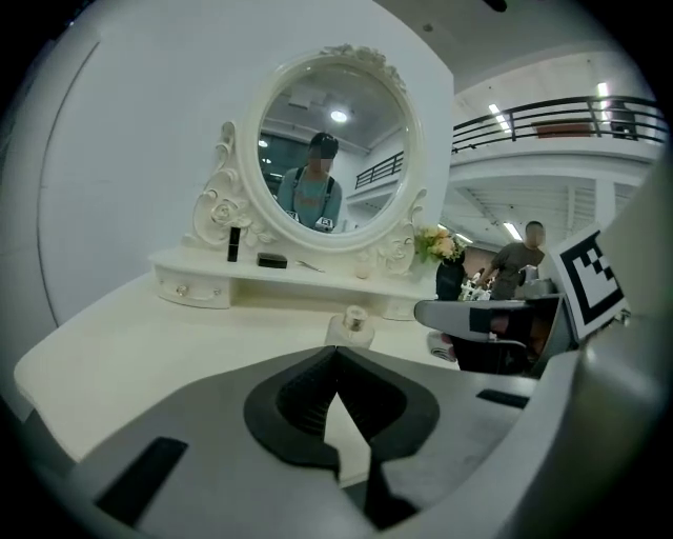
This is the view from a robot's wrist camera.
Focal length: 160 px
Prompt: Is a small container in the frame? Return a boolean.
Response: true

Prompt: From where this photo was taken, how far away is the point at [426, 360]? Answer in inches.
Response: I'd say 11.1 in.

